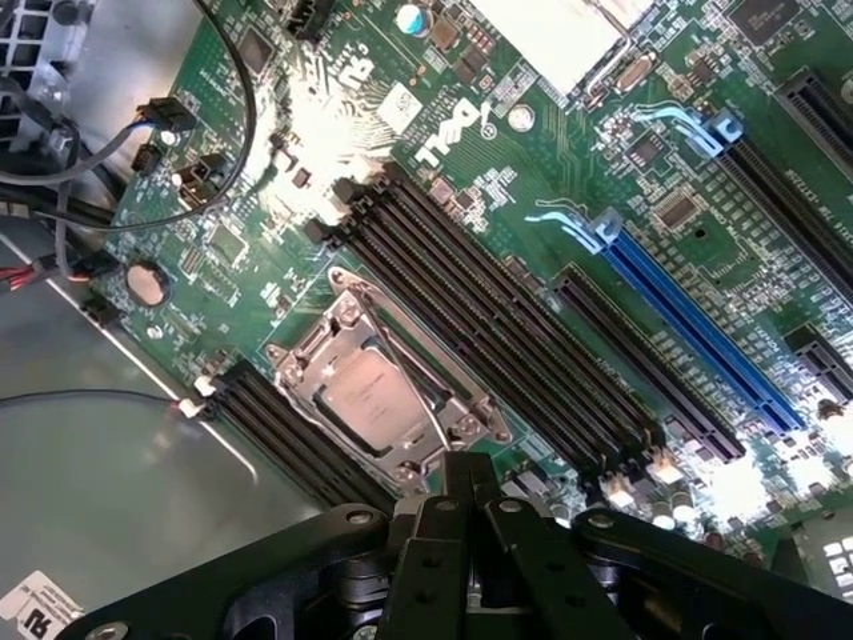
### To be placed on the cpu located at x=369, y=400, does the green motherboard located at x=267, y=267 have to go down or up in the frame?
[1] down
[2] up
1

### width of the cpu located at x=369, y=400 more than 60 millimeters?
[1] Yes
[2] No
2

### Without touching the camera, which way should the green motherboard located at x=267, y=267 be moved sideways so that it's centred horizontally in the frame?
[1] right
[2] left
1

